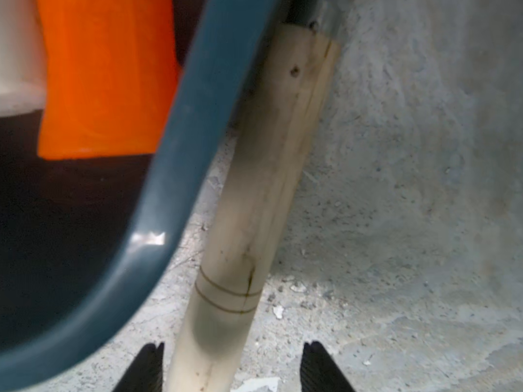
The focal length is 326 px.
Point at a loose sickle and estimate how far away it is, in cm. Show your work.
Pixel: (255, 199)
Edge pixels: (216, 209), (283, 231)
Span in the image = √((283 - 216)² + (231 - 209)²) = 71 px
Real span ≈ 2.2 cm
Distance from the camera = focal length × real span / span in the image = 326 × 2.2 / 71 = 10.1 cm
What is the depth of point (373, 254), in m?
0.122
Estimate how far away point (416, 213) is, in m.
0.117
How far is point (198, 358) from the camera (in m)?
0.109
